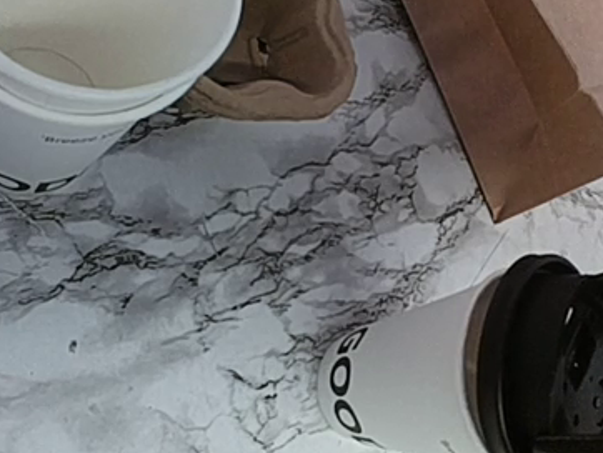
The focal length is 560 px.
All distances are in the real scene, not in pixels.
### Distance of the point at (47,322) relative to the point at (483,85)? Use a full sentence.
The 3D distance between the point at (483,85) and the point at (47,322) comes to 330 mm.

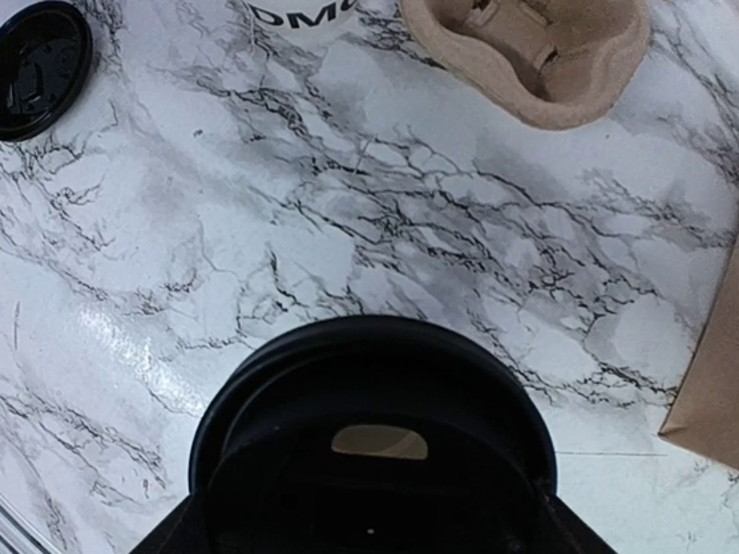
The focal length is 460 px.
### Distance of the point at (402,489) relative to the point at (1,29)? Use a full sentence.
The 3D distance between the point at (1,29) and the point at (402,489) comes to 321 mm.

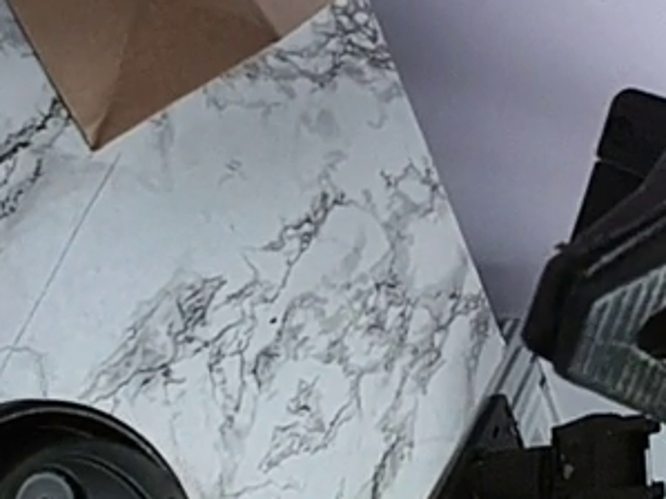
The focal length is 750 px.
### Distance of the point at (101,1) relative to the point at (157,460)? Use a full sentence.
The 3D distance between the point at (157,460) and the point at (101,1) comes to 211 mm.

